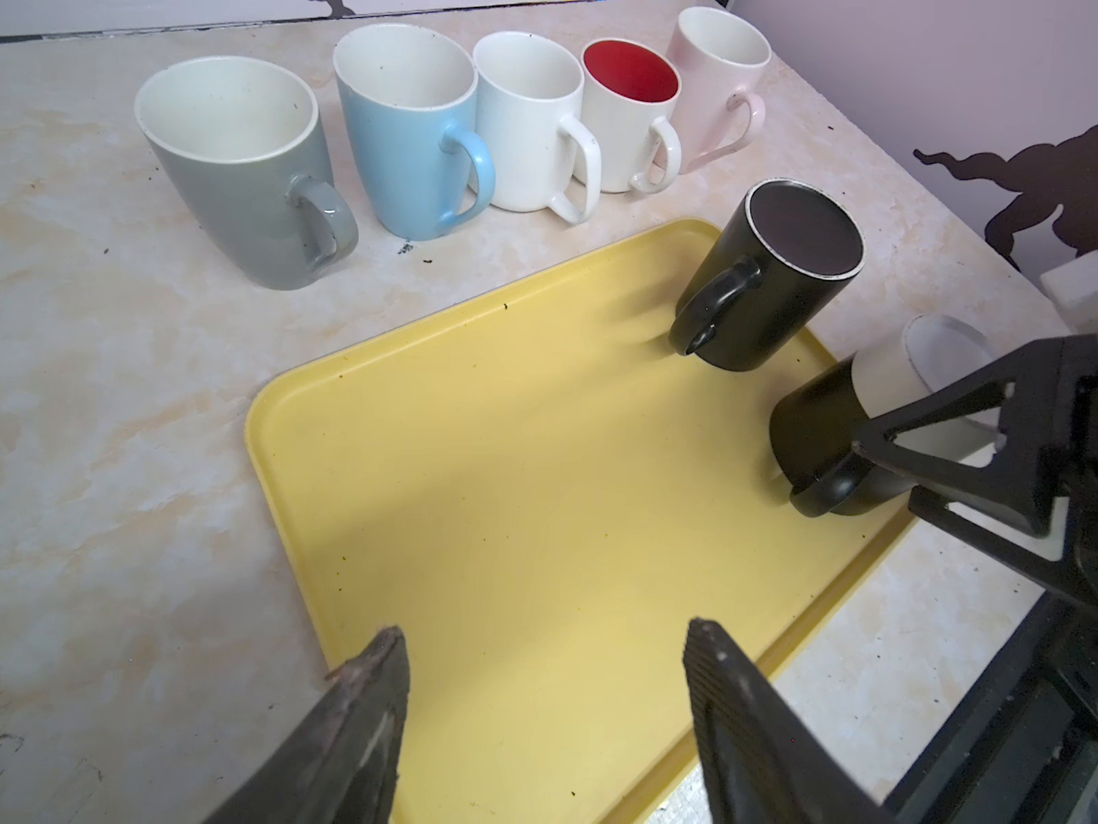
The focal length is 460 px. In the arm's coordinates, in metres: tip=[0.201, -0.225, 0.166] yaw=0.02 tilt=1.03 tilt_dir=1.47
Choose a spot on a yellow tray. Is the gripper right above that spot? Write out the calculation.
Yellow tray: pixel (521, 464)
Where the gripper would land: (486, 679)
Error right in the picture ≈ 0.015 m
Error up in the picture ≈ 0.105 m
Picture right, in the arm's axes = (cos(yaw), sin(yaw)) = (cos(0.02), sin(0.02)) = (1.000, 0.020)
Picture up, in the arm's axes = (-sin(yaw), cos(yaw)) = (-0.020, 1.000)
Move = error right × picture right + error up × picture up = 0.015 × (1.000, 0.020) + 0.105 × (-0.020, 1.000) = (0.013, 0.105) m
Target = tip + move = (0.201, -0.225) + (0.013, 0.105) = (0.214, -0.120) m
Length of the move = √(0.013² + 0.105²) = 0.106 m
Lined up (within 0.02 m)? 0.106 ≥ 0.02, so no
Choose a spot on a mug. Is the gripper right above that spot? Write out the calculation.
Mug: pixel (824, 415)
Where the gripper would land: (486, 679)
Error right in the picture ≈ 0.194 m
Error up in the picture ≈ 0.128 m
Picture right, in the arm's axes = (cos(yaw), sin(yaw)) = (cos(0.02), sin(0.02)) = (1.000, 0.020)
Picture up, in the arm's axes = (-sin(yaw), cos(yaw)) = (-0.020, 1.000)
Move = error right × picture right + error up × picture up = 0.194 × (1.000, 0.020) + 0.128 × (-0.020, 1.000) = (0.191, 0.132) m
Target = tip + move = (0.201, -0.225) + (0.191, 0.132) = (0.392, -0.093) m
Length of the move = √(0.191² + 0.132²) = 0.232 m
Lined up (within 0.02 m)? 0.232 ≥ 0.02, so no
